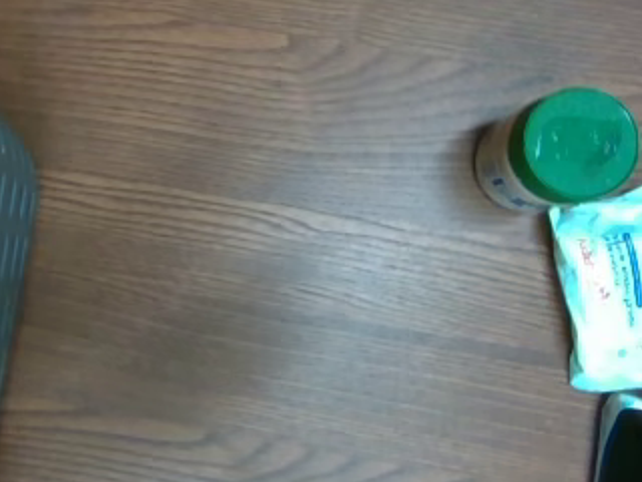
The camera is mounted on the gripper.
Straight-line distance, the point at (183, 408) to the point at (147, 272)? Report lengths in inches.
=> 3.9
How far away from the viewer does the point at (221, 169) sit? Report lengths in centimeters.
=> 45.9
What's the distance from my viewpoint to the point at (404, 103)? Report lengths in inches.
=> 18.6
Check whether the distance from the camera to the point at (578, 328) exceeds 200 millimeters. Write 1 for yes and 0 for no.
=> 1
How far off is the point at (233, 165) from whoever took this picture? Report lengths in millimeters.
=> 459
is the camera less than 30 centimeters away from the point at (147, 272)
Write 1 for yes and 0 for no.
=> 0
